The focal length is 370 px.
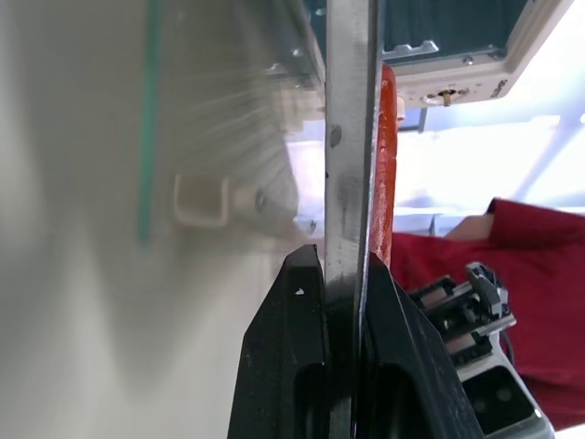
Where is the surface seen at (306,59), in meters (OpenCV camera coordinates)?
(0.011, -0.131, 0.297)

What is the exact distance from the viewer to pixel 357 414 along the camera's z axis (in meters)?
0.067

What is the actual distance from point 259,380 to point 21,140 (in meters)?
0.079

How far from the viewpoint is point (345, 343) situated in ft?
0.218

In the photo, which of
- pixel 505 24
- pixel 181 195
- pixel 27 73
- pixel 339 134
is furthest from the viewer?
pixel 505 24

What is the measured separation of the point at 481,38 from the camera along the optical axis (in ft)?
0.965

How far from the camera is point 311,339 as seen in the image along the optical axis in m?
0.063

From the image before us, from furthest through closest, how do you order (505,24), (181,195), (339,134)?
(505,24), (181,195), (339,134)

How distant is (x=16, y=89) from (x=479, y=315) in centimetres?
25.1

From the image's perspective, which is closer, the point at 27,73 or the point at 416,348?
the point at 416,348

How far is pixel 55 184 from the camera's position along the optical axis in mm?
94

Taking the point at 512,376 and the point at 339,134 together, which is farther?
the point at 512,376

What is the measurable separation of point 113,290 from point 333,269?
8.1 cm

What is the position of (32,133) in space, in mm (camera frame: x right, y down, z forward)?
(-64, -21, 88)

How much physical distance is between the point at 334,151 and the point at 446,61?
30.0 cm

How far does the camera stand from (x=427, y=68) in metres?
0.309

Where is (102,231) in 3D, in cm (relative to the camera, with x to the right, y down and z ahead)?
(-5.8, 0.4, 11.0)

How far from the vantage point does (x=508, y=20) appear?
280mm

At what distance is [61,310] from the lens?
0.311ft

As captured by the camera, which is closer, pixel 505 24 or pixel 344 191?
pixel 344 191

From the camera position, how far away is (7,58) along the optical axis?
0.083 meters

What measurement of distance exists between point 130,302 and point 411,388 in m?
0.096
